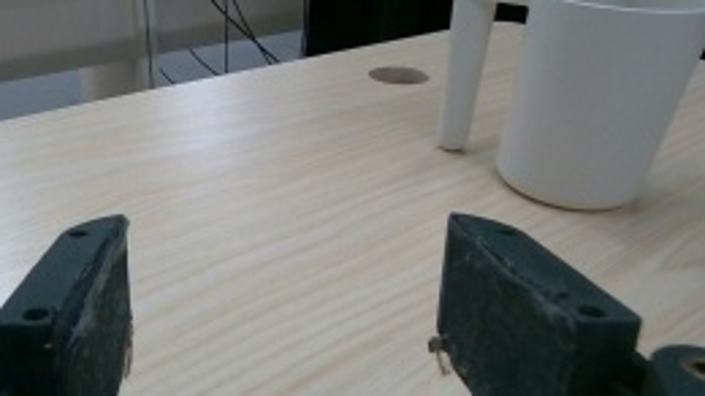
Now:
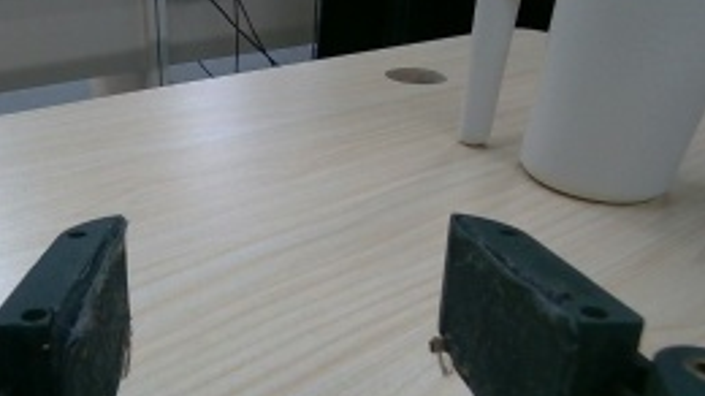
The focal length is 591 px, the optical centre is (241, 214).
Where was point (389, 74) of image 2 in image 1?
[372, 74]
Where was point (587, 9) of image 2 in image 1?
[559, 24]
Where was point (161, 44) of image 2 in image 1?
[150, 33]
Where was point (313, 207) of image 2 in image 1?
[294, 218]
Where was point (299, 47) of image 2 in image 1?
[289, 34]
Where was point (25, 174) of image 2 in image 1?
[13, 187]
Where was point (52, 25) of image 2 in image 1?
[40, 16]
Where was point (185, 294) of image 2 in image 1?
[170, 311]
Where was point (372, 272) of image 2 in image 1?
[350, 285]
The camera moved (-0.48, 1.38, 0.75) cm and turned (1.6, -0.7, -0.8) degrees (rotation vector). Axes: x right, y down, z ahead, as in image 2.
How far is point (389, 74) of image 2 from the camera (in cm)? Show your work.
Same point in image 1: (372, 74)
Lens distortion: small
Without the rotation = (372, 74) rotated by (-1.6, 0.7, 0.8) degrees = (381, 93)
Parallax in y = 93 - 74 = 19 px
Pixels from centre = 93 - 214 = -121 px
Depth = (focal length * move down - pixels from centre * move ahead) / parallax = (591 * 1.38 - (-121) * 0.75) / 19 = (815.58 - (-90.75)) / 19 = 906.33 / 19 = 47.7 cm
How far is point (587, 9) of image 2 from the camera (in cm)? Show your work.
Same point in image 1: (559, 24)
Lens distortion: small
Without the rotation = (559, 24) rotated by (-1.6, 0.7, 0.8) degrees = (568, 45)
Parallax in y = 45 - 9 = 36 px
Pixels from centre = 45 - 214 = -169 px
Depth = (focal length * move down - pixels from centre * move ahead) / parallax = (591 * 1.38 - (-169) * 0.75) / 36 = (815.58 - (-126.75)) / 36 = 942.33 / 36 = 26.2 cm
